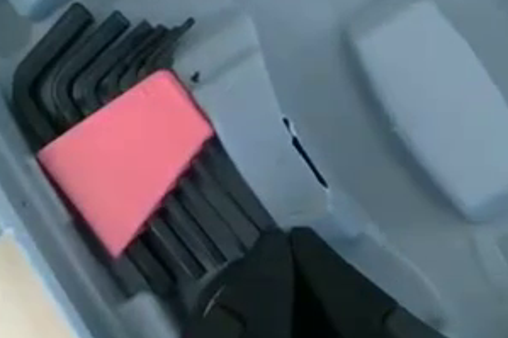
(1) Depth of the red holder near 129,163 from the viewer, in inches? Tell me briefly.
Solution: Along the camera's viewing axis, the red holder near 129,163 is 4.6 in out.
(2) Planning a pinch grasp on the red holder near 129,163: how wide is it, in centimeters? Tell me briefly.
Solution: Measured across, the red holder near 129,163 comes to 2.3 cm.
